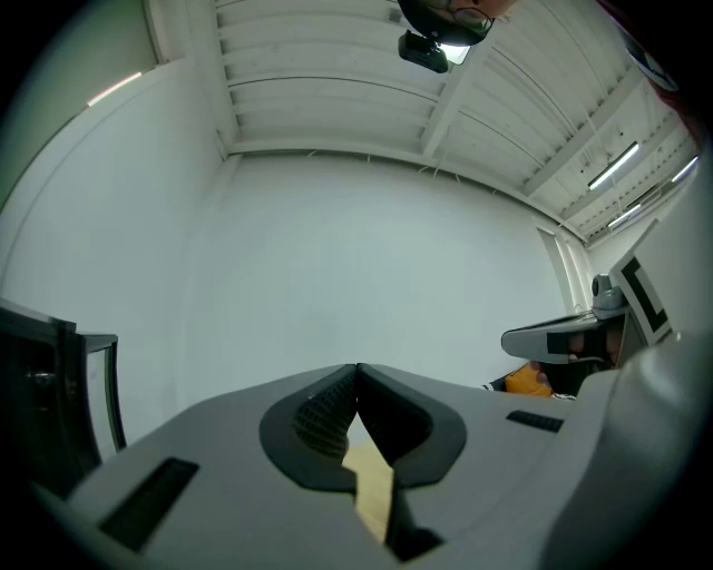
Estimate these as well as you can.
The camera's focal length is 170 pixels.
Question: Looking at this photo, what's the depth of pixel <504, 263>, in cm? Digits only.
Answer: 139.2

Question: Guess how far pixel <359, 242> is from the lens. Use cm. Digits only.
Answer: 119.6

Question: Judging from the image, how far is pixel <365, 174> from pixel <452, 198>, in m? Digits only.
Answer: 0.968

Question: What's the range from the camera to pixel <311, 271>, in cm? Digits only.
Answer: 107.0

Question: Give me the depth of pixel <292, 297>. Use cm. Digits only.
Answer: 99.5

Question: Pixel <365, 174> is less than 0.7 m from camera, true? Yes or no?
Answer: no

